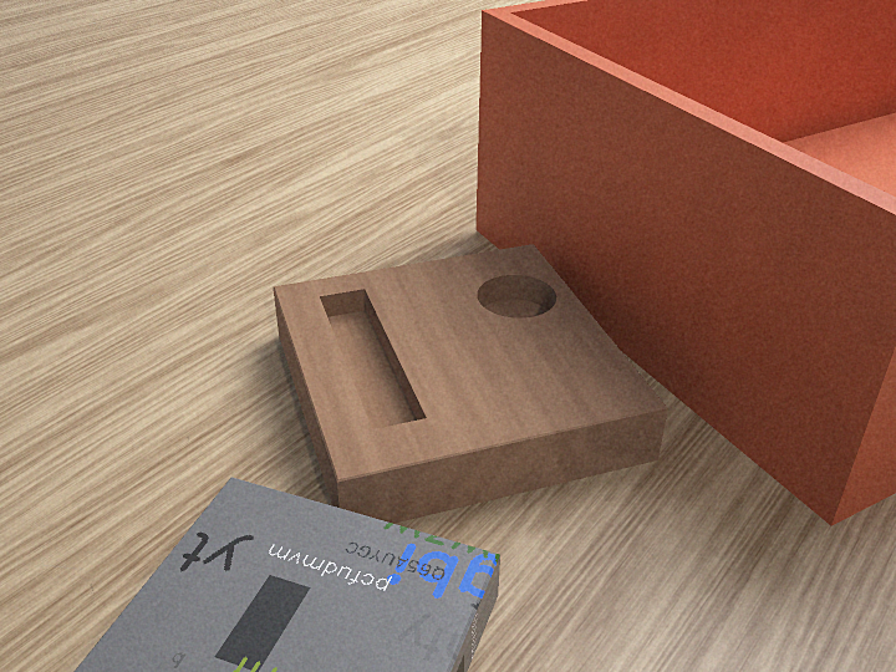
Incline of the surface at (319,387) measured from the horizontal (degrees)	0 degrees
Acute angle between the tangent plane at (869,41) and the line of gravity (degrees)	0 degrees
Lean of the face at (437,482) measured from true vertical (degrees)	0 degrees
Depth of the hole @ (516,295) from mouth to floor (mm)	10 mm
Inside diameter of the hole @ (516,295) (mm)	28 mm
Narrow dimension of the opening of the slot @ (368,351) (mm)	16 mm
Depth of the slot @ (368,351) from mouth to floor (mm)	9 mm
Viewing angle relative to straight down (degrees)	55 degrees
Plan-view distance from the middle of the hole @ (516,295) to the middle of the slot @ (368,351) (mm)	60 mm
